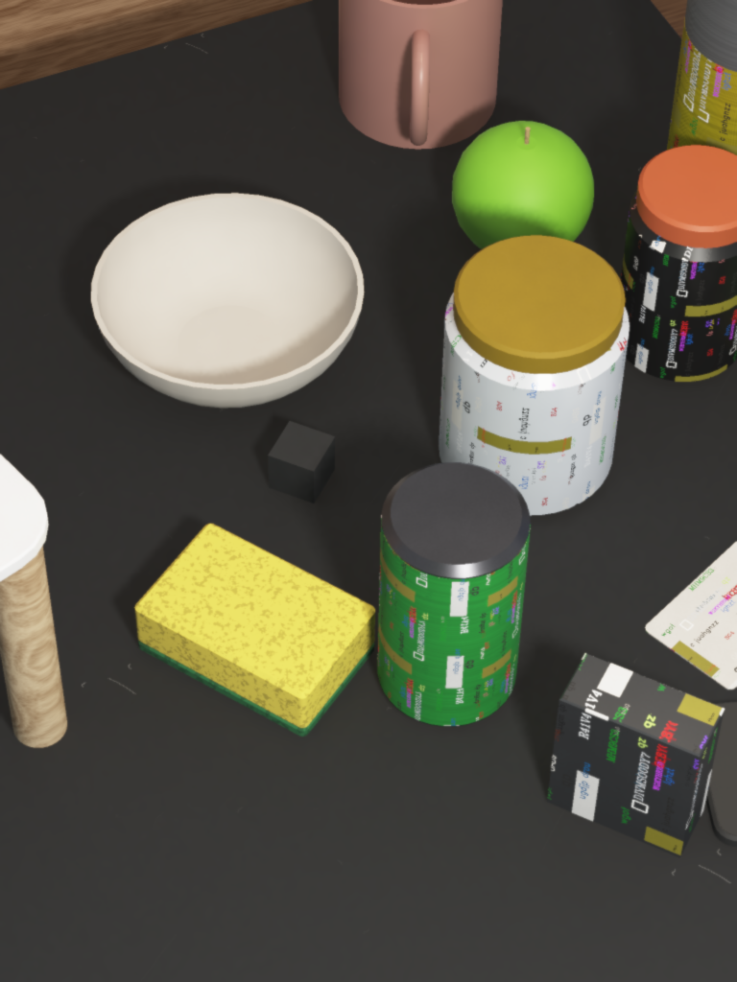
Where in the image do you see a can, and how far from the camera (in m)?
(451, 593), 1.120 m

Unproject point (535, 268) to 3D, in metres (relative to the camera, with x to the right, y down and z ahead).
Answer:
(0.080, -0.107, 1.231)

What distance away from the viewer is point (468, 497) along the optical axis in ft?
3.727

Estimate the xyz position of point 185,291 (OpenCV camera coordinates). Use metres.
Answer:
(-0.098, -0.107, 1.374)

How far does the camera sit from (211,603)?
1.207 meters

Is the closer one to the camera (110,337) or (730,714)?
(730,714)

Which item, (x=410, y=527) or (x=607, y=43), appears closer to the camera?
(x=410, y=527)

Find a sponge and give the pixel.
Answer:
(256, 628)

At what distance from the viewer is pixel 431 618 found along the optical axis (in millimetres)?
1137

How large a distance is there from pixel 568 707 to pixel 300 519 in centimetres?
22.2

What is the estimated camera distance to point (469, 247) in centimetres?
140.8

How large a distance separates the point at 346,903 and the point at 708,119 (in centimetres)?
44.8

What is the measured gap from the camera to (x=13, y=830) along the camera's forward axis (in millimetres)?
1166

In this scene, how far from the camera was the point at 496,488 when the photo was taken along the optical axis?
3.738ft

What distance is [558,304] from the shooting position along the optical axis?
121.6cm

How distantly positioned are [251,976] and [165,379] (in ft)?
1.042

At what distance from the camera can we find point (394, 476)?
1.303 metres

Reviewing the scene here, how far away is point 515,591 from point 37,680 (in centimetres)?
21.9

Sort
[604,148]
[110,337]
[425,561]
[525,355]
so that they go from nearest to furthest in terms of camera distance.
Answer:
[425,561]
[525,355]
[110,337]
[604,148]
